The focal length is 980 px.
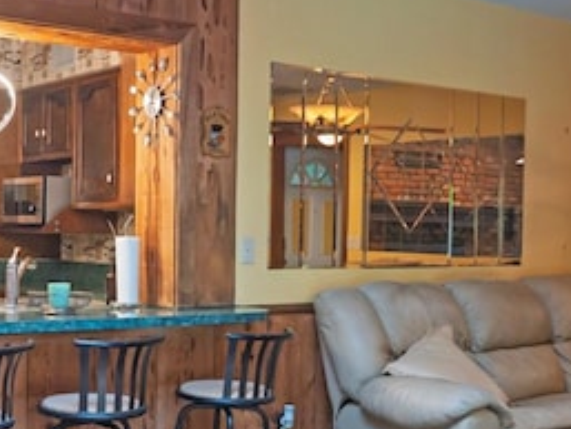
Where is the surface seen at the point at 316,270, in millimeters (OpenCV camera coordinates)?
(151, 281, 4934)

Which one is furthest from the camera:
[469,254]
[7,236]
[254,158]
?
[7,236]

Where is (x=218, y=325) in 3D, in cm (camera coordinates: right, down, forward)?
(-30, 50, 438)

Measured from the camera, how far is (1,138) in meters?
6.68

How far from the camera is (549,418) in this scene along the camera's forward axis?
14.1ft

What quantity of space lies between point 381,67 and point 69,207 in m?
2.06

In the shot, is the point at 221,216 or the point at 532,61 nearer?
the point at 221,216

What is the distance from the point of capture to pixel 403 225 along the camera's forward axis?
17.6 ft

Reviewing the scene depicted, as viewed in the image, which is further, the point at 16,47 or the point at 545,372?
the point at 16,47

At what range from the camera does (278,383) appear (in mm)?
4674

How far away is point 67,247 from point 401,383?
2.98 meters

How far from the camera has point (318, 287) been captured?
4.92 meters

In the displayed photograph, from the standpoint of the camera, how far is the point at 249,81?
4.68 metres

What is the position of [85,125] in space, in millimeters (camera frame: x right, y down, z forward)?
(-1154, -510, 5617)

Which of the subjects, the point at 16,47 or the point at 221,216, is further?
the point at 16,47

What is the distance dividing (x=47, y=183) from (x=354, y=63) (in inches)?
83.7

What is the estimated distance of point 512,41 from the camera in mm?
5898

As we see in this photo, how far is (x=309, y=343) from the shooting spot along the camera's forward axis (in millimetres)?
4818

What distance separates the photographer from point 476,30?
18.7 feet

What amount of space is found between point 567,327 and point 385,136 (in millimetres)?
1475

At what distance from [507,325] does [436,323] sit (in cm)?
50

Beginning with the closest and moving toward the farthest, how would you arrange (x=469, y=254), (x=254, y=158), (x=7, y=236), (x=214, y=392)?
1. (x=214, y=392)
2. (x=254, y=158)
3. (x=469, y=254)
4. (x=7, y=236)

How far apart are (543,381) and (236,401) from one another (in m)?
1.96
